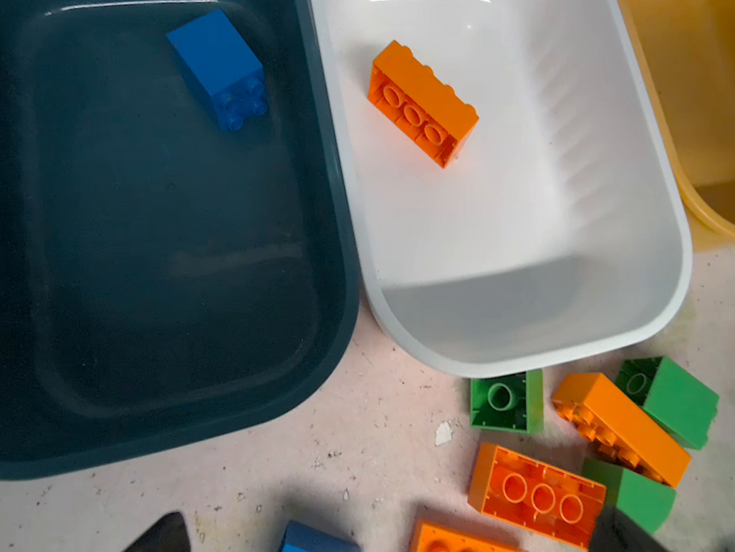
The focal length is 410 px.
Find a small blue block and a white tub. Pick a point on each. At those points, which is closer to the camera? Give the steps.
Small blue block: at (222, 68), depth ≈ 21.1 cm
White tub: at (528, 251), depth ≈ 25.5 cm
Comparison: 21.1 < 25.5
Answer: small blue block
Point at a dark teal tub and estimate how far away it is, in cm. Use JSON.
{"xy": [115, 287], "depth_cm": 21.0}
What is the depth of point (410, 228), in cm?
24.4
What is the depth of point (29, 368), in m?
0.192
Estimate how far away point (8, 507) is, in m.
0.189
